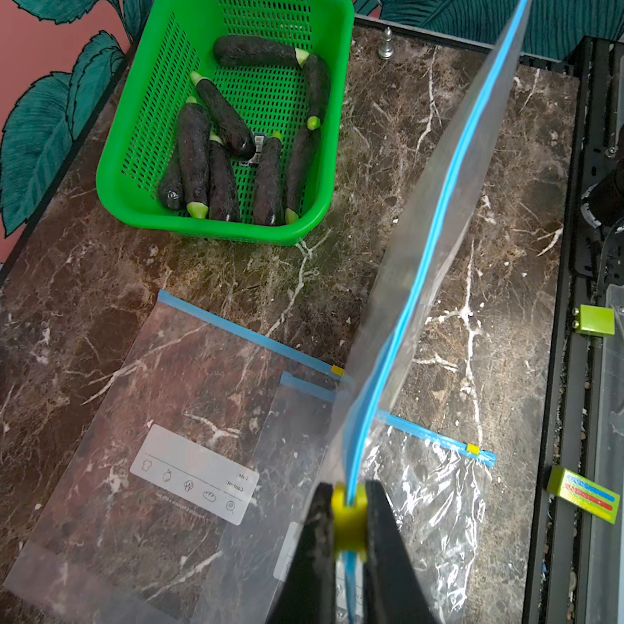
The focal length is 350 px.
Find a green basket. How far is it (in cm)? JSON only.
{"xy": [186, 24], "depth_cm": 50.5}
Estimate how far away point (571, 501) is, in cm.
36.4
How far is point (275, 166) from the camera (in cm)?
46.8
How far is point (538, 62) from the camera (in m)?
0.58
